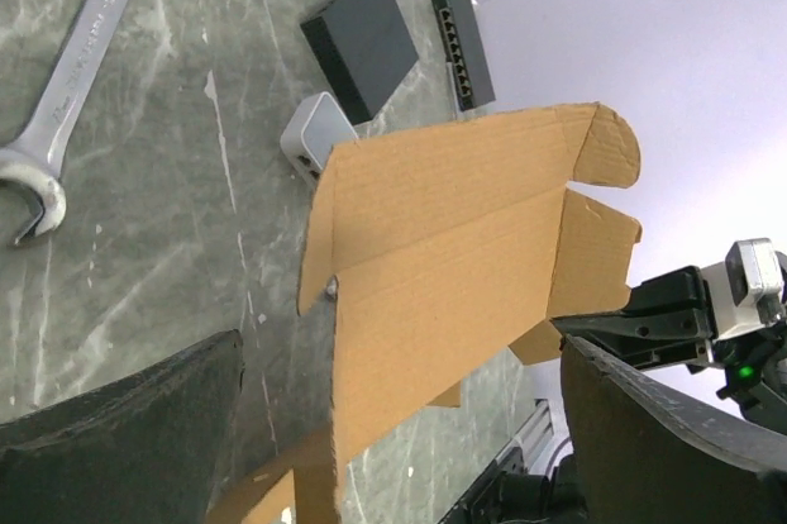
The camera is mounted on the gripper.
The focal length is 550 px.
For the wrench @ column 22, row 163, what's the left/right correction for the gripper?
18.4 centimetres to the left

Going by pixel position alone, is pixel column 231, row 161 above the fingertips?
yes

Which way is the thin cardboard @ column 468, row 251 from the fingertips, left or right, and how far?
2.8 centimetres to the right

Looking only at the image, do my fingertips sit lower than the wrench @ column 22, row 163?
yes

